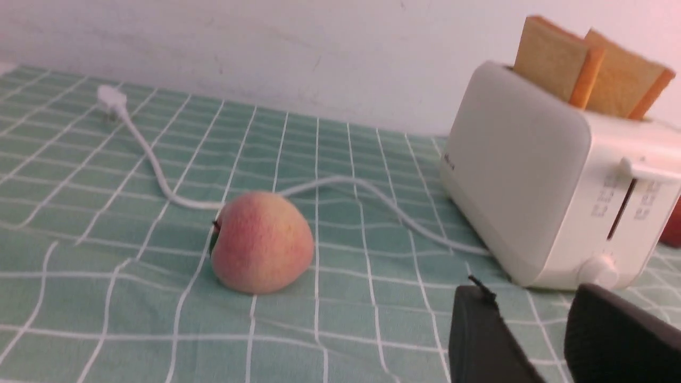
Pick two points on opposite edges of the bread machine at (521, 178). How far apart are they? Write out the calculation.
Real span ≈ 23.2 cm
Endpoints: (445, 150), (662, 231)
Span in the image = √((662 − 445)² + (231 − 150)²) = 232 px
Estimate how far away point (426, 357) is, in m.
0.348
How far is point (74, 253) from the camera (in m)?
0.317
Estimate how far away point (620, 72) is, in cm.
45.8
